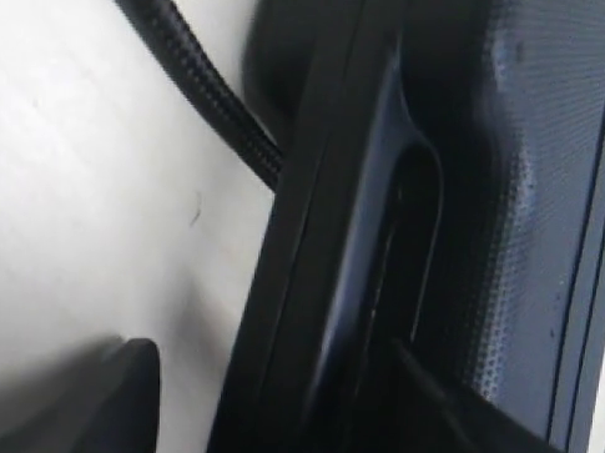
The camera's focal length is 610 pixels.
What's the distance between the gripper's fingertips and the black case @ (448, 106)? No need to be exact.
The black case lies roughly 0.07 m from the fingertips.
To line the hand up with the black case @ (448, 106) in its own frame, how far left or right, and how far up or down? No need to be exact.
The sideways and vertical offset from the gripper's axis to the black case @ (448, 106) is 0.04 m right and 0.06 m up.
